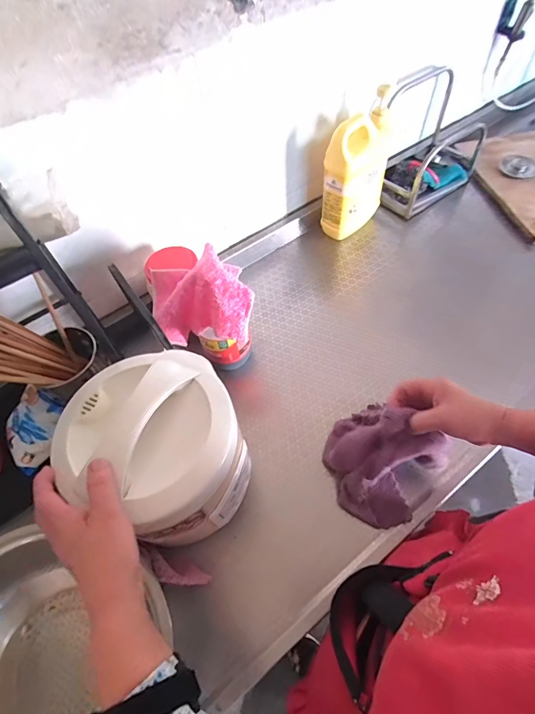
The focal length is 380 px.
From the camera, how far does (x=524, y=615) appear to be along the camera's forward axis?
20.2cm

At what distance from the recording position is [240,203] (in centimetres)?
79.1

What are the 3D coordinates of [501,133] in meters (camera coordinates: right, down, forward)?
(0.679, -0.649, 1.105)

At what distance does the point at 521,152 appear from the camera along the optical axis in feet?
3.328

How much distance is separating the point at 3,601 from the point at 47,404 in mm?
247

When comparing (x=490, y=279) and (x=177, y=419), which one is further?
(x=490, y=279)

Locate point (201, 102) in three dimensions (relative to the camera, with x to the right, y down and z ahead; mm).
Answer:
(-97, -374, 561)

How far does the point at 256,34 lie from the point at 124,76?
0.202 meters

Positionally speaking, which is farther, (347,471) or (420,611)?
(347,471)

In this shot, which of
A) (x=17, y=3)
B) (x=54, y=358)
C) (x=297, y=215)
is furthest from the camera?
(x=297, y=215)

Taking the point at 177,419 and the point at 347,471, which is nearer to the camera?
the point at 177,419

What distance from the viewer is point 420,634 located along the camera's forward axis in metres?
0.240

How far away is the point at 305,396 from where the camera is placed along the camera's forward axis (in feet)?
2.174

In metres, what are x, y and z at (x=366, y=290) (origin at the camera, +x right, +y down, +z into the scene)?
(0.208, -0.138, 0.794)

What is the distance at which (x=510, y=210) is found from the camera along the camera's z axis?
0.897m

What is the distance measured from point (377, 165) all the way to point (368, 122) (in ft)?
0.414

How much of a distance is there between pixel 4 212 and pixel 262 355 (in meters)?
0.455

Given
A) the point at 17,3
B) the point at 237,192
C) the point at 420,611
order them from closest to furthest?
1. the point at 420,611
2. the point at 17,3
3. the point at 237,192

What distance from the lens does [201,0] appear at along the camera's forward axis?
47.0 cm

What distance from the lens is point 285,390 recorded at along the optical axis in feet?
2.203

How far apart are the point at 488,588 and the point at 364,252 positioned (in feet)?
2.406

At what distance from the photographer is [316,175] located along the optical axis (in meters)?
0.817

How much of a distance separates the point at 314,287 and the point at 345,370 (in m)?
0.207
